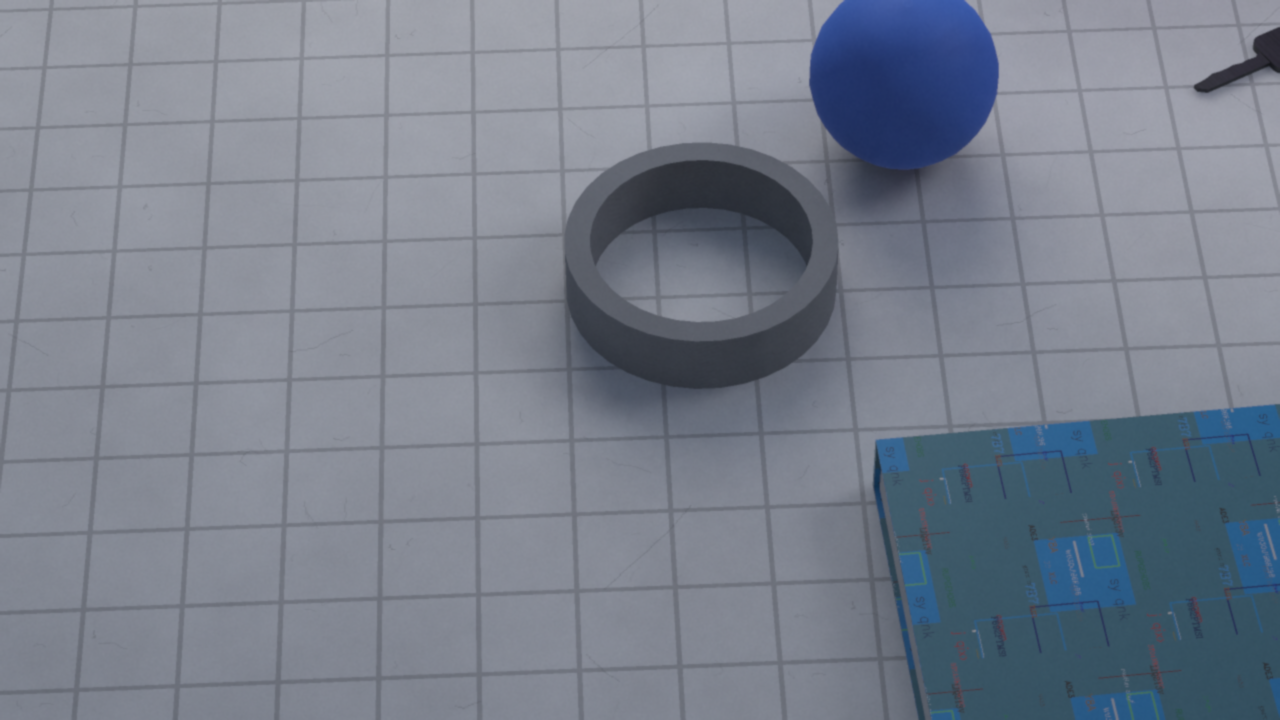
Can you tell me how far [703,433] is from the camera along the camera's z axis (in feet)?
3.723

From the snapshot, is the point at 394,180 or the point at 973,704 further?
the point at 394,180

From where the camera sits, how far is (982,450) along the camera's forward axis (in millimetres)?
1097

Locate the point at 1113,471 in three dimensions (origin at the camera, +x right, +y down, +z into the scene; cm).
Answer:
(15.1, 3.6, 109.1)

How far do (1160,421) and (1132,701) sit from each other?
0.370 ft

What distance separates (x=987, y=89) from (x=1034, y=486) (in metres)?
0.165

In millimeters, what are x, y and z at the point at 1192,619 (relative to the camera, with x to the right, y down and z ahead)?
(170, 80, 1051)

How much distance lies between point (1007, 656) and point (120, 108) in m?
0.404

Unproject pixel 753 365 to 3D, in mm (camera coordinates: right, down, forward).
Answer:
(38, 2, 1144)

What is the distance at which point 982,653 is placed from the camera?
1.043 meters

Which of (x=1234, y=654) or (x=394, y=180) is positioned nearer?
(x=1234, y=654)

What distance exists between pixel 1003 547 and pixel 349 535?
21.2cm

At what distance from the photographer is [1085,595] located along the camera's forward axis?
3.470 feet

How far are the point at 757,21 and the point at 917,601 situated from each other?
294mm

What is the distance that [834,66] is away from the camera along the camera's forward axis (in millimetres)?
1178

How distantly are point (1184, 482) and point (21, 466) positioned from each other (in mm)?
380

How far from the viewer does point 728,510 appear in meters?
1.113

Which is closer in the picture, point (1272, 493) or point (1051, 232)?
point (1272, 493)

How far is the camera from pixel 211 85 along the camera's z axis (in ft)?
4.094

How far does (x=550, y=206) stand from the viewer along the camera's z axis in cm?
120.5

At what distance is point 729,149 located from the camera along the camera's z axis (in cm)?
118.9
